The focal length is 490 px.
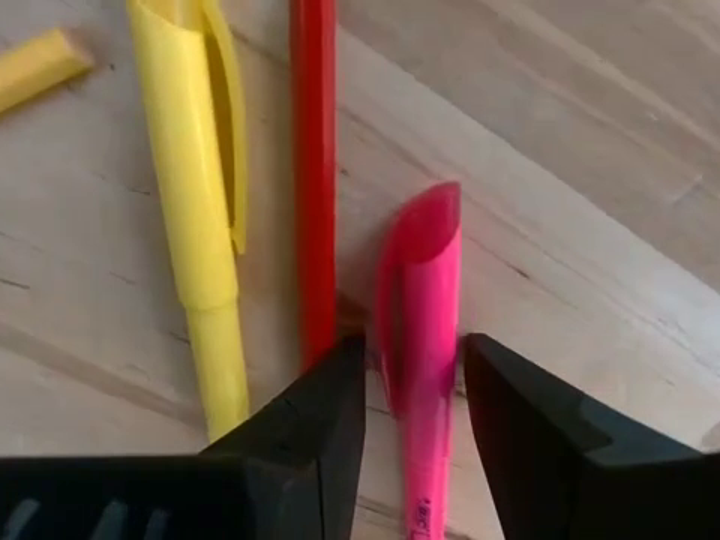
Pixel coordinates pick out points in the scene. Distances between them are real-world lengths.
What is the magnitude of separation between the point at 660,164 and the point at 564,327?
0.128 feet

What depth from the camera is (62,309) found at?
0.104m

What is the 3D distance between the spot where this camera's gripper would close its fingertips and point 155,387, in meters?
0.061

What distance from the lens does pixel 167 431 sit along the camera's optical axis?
0.383ft

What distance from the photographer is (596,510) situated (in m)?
0.055

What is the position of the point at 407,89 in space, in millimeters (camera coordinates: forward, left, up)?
(88, -9, 33)

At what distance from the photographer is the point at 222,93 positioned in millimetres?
86

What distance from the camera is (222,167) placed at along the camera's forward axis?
0.091 metres

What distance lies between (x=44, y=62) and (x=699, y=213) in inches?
4.98

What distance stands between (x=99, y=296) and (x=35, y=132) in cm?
3.4

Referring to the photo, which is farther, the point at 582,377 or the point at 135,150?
the point at 582,377

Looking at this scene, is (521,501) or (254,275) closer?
(521,501)

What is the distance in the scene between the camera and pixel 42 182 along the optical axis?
0.093 m

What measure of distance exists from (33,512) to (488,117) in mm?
86

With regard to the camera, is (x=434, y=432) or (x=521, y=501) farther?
(x=434, y=432)

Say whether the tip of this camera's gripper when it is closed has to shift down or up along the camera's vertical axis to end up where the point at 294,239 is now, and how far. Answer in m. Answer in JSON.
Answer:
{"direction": "up", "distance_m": 0.025}

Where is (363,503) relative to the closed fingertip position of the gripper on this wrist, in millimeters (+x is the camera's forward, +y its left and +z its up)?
(19, 13, -43)

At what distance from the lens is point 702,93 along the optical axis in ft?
0.291

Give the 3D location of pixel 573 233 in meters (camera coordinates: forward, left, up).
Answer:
(0.099, -0.044, 0.008)

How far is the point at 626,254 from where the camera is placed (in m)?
0.101

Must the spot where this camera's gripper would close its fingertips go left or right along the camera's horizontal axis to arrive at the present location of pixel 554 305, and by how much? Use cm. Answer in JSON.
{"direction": "right", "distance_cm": 2.9}

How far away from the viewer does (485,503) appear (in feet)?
0.423

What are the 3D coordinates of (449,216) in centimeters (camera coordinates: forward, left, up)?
(9.3, -1.7, 1.0)

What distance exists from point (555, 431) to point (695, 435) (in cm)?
8.5
